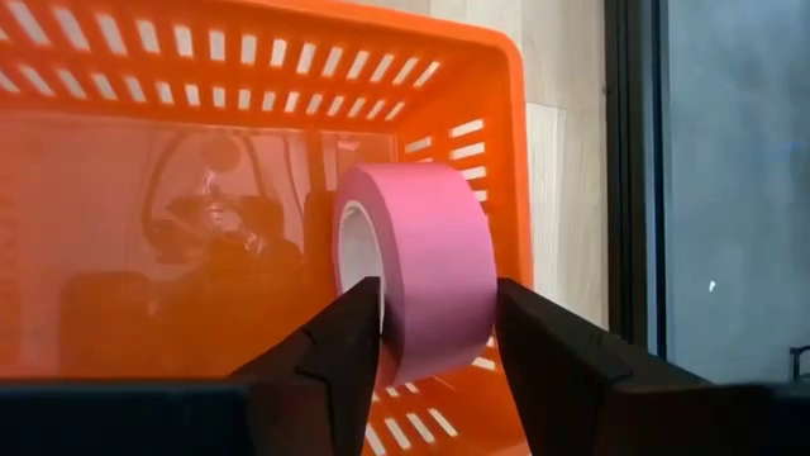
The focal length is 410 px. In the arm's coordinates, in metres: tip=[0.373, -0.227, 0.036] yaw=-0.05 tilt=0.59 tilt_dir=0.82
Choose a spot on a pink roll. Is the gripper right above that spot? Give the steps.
Pink roll: at (411, 238)
Going straight down, the gripper lands at: (443, 297)
Gap right in the image ≈ -0.017 m
Gap up in the image ≈ 0.014 m
Image right, in the arm's axes = (cos(yaw), sin(yaw)) = (cos(-0.05), sin(-0.05)) = (0.999, -0.050)
Image up, in the arm's axes = (-sin(yaw), cos(yaw)) = (0.050, 0.999)
Move = gap right × image right + gap up × image up = -0.017 × (0.999, -0.050) + 0.014 × (0.050, 0.999) = (-0.016, 0.015) m
New position = tip + move = (0.373, -0.227) + (-0.016, 0.015) = (0.357, -0.212) m
Distance to move = √((-0.016)² + 0.015²) = 0.022 m
Lined up (within 0.02 m)? 0.022 ≥ 0.02, so no
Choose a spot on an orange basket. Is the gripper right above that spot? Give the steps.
Orange basket: at (195, 108)
Going straight down, the gripper lands at: (443, 297)
Gap right in the image ≈ -0.064 m
Gap up in the image ≈ 0.053 m
Image right, in the arm's axes = (cos(yaw), sin(yaw)) = (cos(-0.05), sin(-0.05)) = (0.999, -0.050)
Image up, in the arm's axes = (-sin(yaw), cos(yaw)) = (0.050, 0.999)
Move = gap right × image right + gap up × image up = -0.064 × (0.999, -0.050) + 0.053 × (0.050, 0.999) = (-0.061, 0.056) m
New position = tip + move = (0.373, -0.227) + (-0.061, 0.056) = (0.312, -0.171) m
Distance to move = √((-0.061)² + 0.056²) = 0.083 m
Lined up (within 0.02 m)? 0.083 ≥ 0.02, so no
